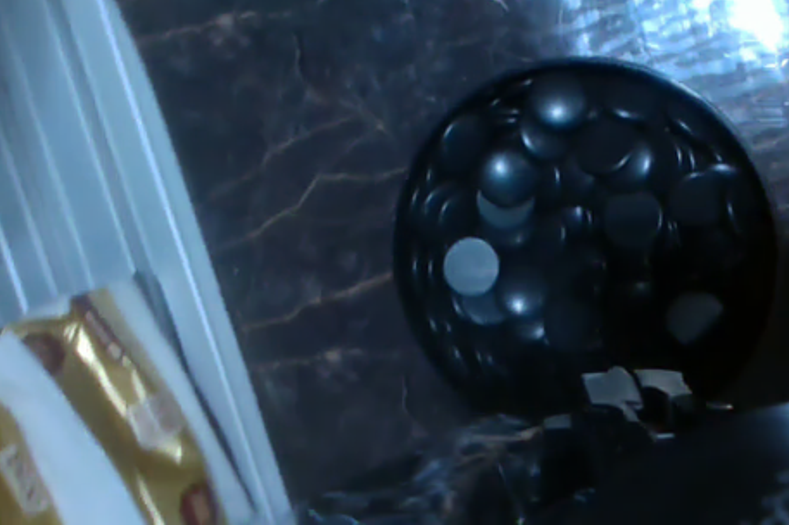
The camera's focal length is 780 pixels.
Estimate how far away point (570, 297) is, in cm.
27.4
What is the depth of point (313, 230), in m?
0.334
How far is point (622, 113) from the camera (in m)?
0.258
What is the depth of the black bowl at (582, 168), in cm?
25.9
